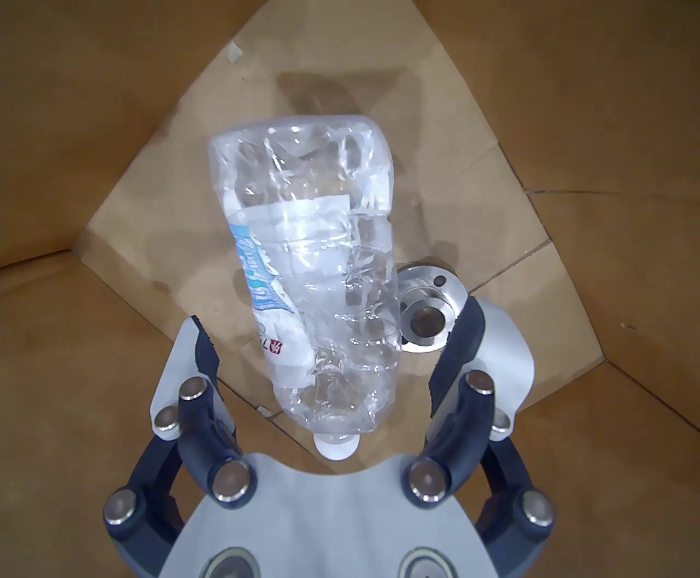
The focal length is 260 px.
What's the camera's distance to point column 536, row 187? Somewhere near 4.9 in.
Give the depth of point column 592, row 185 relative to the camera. Roughly 3.6 in.
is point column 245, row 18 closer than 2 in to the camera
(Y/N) N
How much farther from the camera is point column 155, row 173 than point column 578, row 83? Around 2.7 in, I think.
